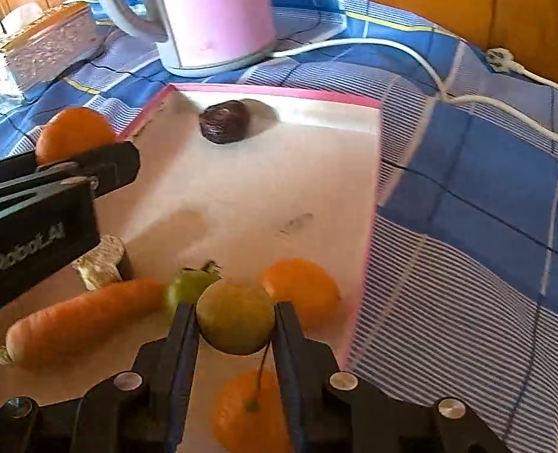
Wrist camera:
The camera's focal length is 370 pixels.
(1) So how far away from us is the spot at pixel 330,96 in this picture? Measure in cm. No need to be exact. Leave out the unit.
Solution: 27
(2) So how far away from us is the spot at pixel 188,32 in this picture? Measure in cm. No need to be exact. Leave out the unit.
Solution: 32
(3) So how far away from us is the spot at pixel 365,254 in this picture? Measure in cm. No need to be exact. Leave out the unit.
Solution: 17
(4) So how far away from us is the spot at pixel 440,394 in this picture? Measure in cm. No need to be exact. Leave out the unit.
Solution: 16
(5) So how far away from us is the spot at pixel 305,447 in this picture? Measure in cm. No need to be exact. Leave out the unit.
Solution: 7
